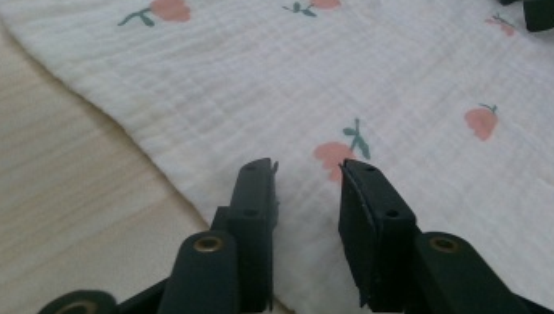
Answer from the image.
- the spot at (57, 282) distance from viewpoint: 9.1 cm
- measured depth of the spot at (530, 145): 16.1 cm
- which nearer the spot at (480, 200) or the spot at (339, 298): the spot at (339, 298)
- the spot at (87, 34) depth from viewpoint: 13.9 cm
- distance the spot at (87, 34) to the spot at (339, 192): 11.6 cm
- spatial distance the spot at (530, 145) to the spot at (57, 282): 19.3 cm
- the spot at (197, 184) z-depth: 10.2 cm
- camera range to the spot at (339, 192): 10.7 cm
